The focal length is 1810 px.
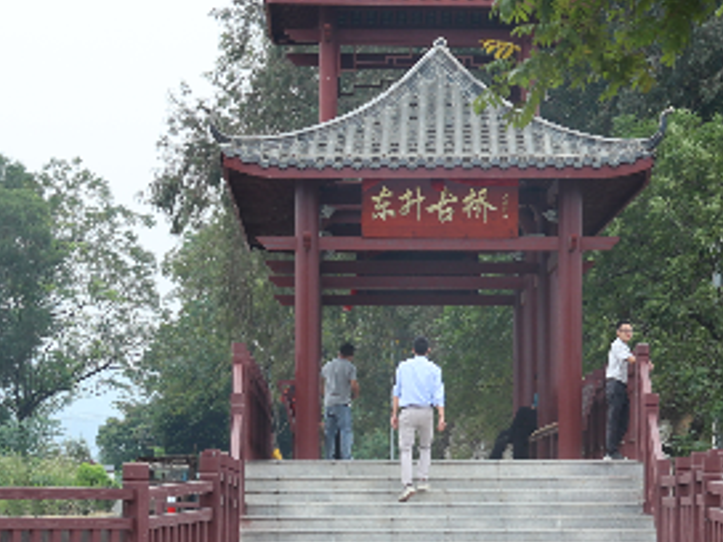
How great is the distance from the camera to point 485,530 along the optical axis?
18.9 meters

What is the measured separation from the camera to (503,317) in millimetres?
33035

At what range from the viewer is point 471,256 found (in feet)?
88.7

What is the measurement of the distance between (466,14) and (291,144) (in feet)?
16.6

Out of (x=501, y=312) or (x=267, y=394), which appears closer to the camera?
(x=267, y=394)

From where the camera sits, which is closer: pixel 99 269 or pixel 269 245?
pixel 269 245

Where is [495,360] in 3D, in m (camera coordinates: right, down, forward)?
(2.54, 1.68, 34.12)

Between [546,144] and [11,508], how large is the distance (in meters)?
16.7

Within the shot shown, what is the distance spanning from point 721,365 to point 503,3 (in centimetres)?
1831

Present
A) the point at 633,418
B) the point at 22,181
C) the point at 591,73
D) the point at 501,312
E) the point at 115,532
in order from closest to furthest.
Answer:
the point at 591,73 → the point at 115,532 → the point at 633,418 → the point at 501,312 → the point at 22,181

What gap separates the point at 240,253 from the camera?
35.5m

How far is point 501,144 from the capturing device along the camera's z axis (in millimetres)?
22327

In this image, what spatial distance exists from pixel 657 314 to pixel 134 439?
40.0 metres

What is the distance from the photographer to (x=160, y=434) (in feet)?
206

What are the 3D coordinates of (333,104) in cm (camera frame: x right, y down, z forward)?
(-39, -240, 2617)

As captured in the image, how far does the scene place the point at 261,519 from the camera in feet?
63.2

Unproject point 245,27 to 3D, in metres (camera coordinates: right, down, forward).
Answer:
(-2.31, -4.91, 36.75)

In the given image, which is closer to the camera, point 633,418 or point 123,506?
point 123,506

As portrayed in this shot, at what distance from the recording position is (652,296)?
26396mm

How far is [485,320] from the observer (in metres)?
33.5

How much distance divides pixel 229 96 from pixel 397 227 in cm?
1490

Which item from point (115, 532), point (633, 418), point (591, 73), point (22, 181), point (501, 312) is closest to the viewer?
point (591, 73)

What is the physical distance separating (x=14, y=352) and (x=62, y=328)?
1.75m
